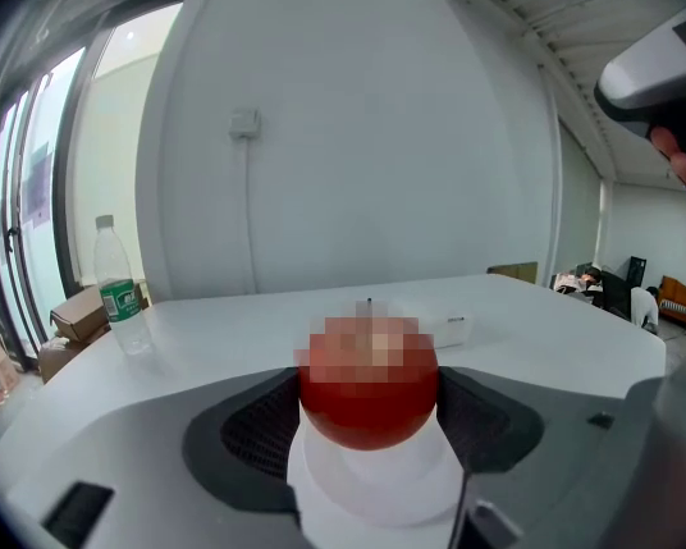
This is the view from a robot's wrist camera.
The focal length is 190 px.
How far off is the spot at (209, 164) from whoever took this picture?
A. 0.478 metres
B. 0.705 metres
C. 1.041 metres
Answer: A
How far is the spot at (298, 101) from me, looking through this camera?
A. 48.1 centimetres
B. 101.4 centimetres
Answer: A
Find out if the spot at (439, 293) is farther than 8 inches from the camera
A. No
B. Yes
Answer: B
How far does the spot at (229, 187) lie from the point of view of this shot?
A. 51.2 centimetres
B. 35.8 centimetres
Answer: A
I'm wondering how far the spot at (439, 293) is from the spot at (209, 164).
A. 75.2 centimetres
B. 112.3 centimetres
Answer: A
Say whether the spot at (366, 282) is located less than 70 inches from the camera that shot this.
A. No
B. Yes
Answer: B
